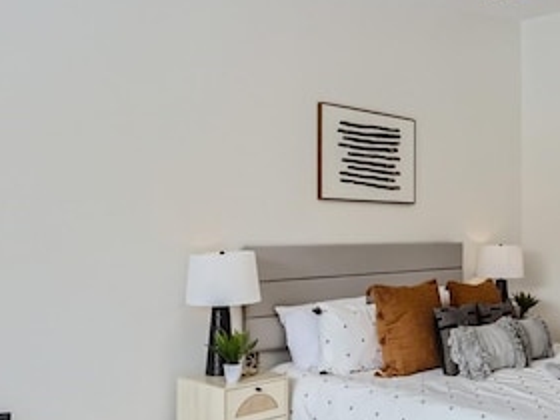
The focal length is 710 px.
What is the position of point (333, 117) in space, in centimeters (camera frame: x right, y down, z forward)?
(35, -59, 455)

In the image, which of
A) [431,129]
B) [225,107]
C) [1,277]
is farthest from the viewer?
[431,129]

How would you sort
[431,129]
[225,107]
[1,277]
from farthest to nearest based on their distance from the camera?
1. [431,129]
2. [225,107]
3. [1,277]

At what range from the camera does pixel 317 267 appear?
172 inches

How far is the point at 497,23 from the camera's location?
5539mm

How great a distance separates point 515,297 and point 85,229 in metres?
3.06

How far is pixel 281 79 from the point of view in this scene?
436 cm

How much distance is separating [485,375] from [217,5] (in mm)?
2511

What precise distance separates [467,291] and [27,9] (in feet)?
9.47

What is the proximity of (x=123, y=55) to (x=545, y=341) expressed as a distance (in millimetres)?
2829

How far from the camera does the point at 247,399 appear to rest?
11.6ft

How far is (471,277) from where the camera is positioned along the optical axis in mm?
5327

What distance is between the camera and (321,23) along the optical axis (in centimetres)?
453

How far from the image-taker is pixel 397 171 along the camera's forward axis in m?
4.87

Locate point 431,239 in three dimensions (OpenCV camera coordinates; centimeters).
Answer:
(111, 21, 510)

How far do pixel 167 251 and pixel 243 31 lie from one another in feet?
4.40

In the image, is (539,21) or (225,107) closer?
(225,107)

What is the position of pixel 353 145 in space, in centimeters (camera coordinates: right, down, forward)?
(49, -42, 466)

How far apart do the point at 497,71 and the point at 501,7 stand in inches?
21.1

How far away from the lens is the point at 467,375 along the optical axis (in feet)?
11.8

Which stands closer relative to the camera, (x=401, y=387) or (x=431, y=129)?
(x=401, y=387)

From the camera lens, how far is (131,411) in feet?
12.4

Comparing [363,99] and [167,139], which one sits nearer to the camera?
[167,139]
